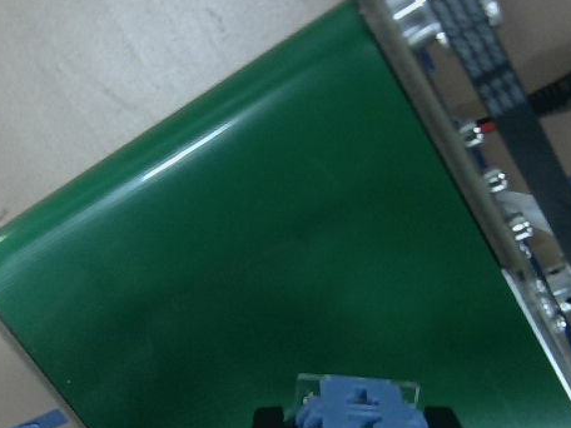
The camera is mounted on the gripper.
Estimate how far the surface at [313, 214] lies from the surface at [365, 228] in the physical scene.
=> 0.6 in
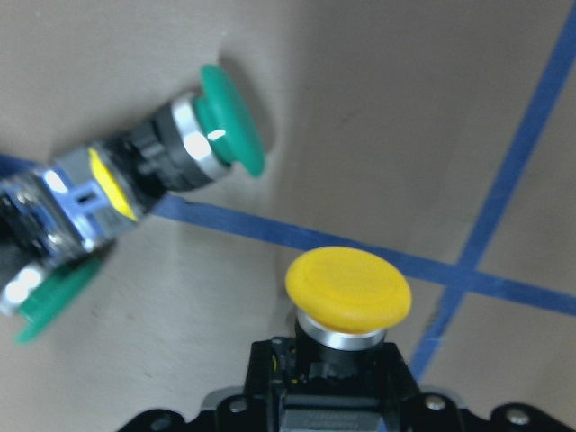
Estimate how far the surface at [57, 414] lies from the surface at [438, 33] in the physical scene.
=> 9.1 in
